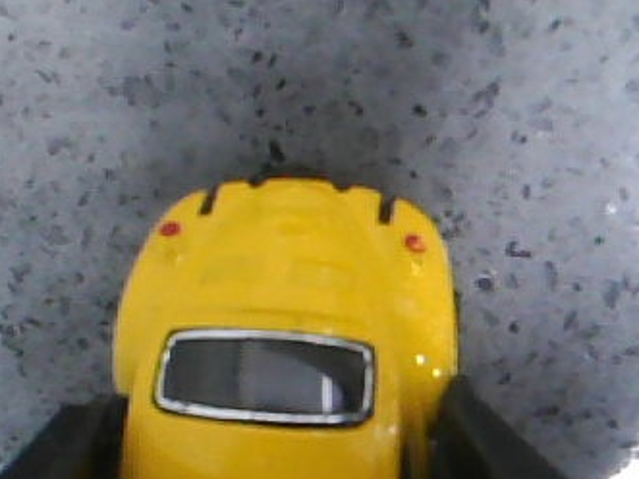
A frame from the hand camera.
The camera's distance to the point at (288, 82) comes out to 14 cm.
The distance between the lens and the point at (83, 223) is 15 cm.
The point at (556, 250) lies at roughly 13 cm from the camera.
From where the picture was taken, the point at (582, 112) is about 13 cm away.
